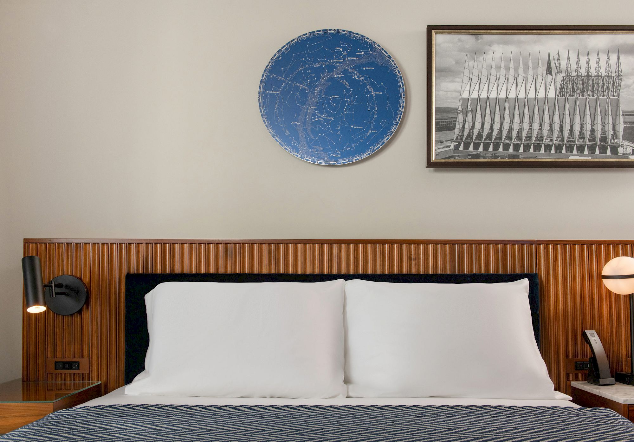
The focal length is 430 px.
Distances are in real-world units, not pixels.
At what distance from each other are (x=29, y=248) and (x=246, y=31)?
4.95 feet

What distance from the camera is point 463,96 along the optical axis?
2.13m

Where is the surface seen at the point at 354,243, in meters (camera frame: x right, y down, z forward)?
(0.18, 0.11, 2.09)

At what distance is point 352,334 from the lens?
1.82 m

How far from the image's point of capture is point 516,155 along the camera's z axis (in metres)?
2.12

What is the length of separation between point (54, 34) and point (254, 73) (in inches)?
40.2

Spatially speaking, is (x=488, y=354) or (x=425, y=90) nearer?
(x=488, y=354)

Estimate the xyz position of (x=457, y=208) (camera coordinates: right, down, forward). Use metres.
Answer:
(0.70, -0.06, 2.14)

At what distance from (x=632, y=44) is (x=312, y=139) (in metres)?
1.63

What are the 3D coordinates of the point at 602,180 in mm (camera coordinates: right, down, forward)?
(1417, -200, 2146)

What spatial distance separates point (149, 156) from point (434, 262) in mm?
1499

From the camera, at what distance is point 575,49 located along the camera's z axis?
2135 mm

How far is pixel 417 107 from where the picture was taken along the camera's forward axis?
85.3 inches

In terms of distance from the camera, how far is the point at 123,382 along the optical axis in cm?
205

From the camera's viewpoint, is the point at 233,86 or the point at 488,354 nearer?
the point at 488,354

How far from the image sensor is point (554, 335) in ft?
6.73

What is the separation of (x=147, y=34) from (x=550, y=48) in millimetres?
2009

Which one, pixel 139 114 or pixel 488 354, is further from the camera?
pixel 139 114

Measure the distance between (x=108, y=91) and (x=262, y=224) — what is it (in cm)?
102

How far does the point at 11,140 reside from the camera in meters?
2.16

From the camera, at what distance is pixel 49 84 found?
217 centimetres
